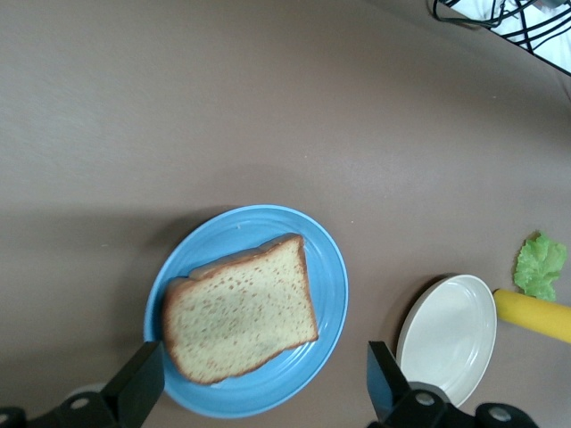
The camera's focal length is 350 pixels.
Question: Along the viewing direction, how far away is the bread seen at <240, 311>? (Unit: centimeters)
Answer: 31 cm.

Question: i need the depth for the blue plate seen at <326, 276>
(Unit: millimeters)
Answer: 366 mm.

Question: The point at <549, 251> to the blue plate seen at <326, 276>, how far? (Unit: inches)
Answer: 20 in.

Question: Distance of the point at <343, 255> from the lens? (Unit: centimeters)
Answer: 39 cm.

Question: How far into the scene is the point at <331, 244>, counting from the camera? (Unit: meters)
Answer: 0.35 m.

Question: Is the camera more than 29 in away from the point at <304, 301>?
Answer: No.

